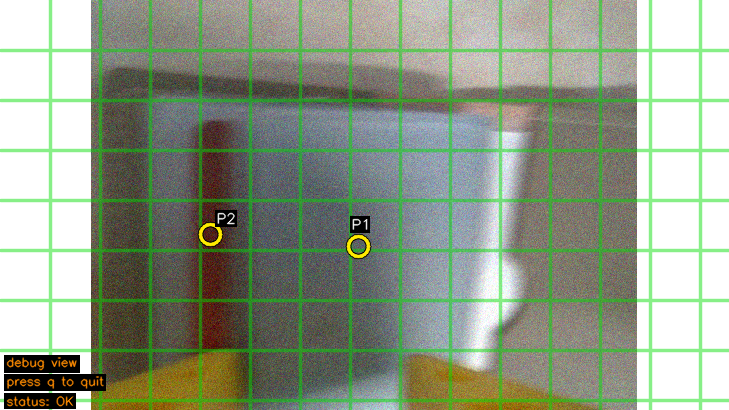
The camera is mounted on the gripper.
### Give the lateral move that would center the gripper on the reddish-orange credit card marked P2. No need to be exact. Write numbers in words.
Left two centimetres

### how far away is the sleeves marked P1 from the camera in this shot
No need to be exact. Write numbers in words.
Nine centimetres

